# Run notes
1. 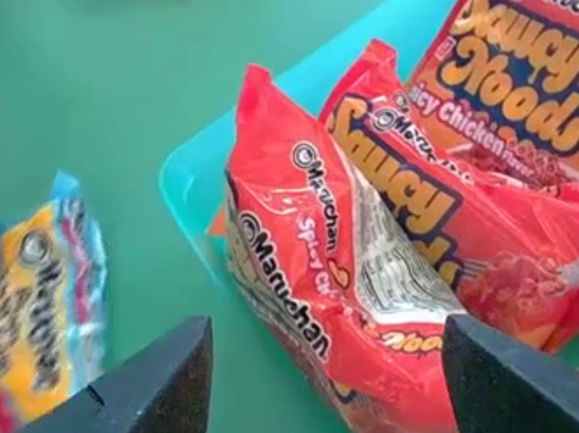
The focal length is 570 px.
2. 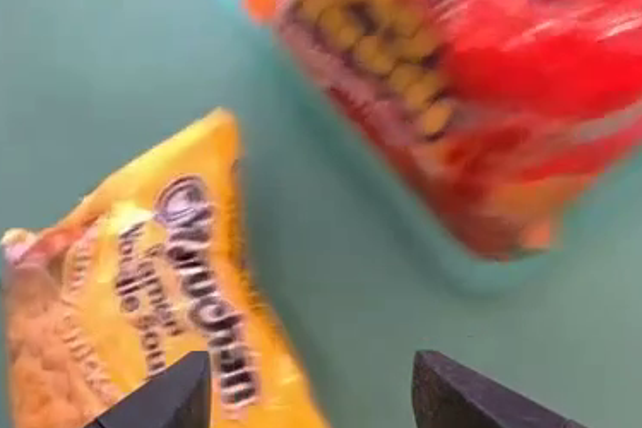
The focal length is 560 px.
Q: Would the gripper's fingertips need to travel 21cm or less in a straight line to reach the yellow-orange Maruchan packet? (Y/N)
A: Y
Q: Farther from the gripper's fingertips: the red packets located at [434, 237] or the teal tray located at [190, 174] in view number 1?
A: the teal tray
